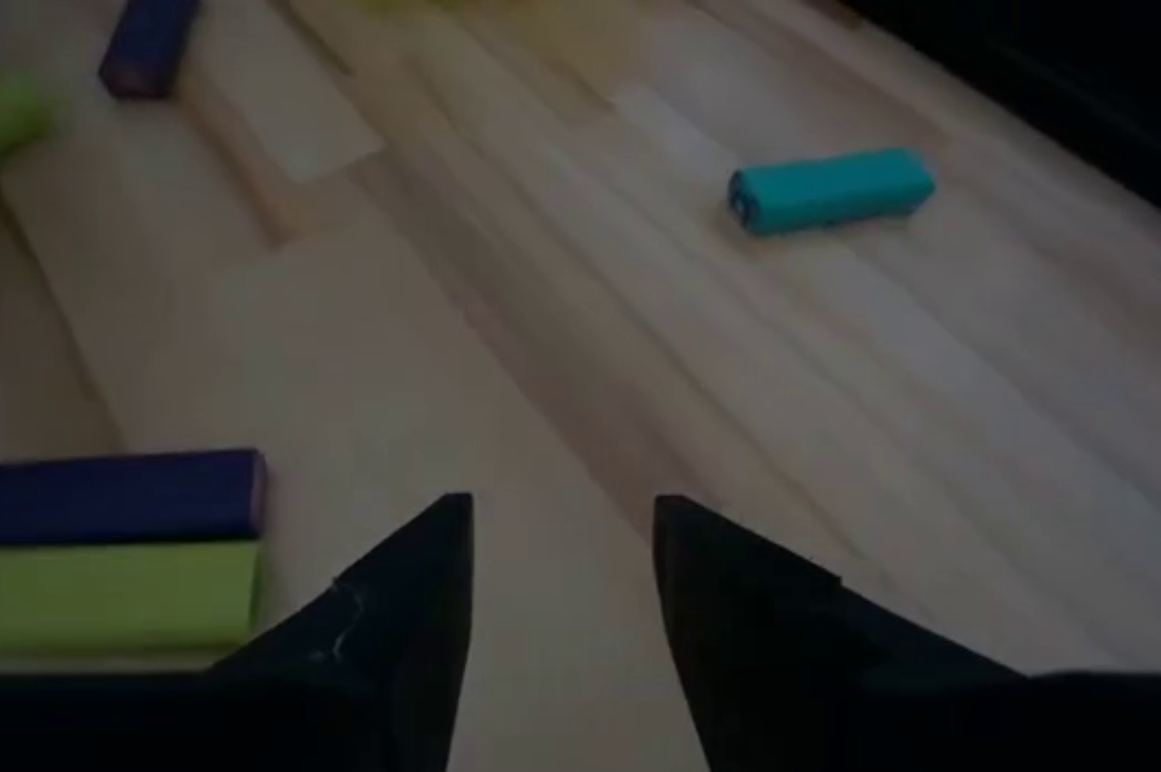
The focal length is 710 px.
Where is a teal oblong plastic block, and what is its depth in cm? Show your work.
Location: (793, 196)
Opposite edges: (729, 205), (931, 178)
Apparent size = sqrt((931 - 729)^2 + (205 - 178)^2) = 204 px
Physical size: about 8.0 cm
Distance from the camera = focal length * physical size / apparent size = 710 * 8.0 / 204 = 27.8 cm
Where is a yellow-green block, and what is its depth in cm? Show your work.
Location: (77, 599)
Opposite edges: (98, 546), (101, 651)
Apparent size = sqrt((101 - 98)^2 + (651 - 546)^2) = 105 px
Physical size: about 2.6 cm
Distance from the camera = focal length * physical size / apparent size = 710 * 2.6 / 105 = 17.6 cm
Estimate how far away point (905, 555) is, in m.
0.207
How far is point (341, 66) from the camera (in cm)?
31.1
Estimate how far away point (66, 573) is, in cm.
17.9
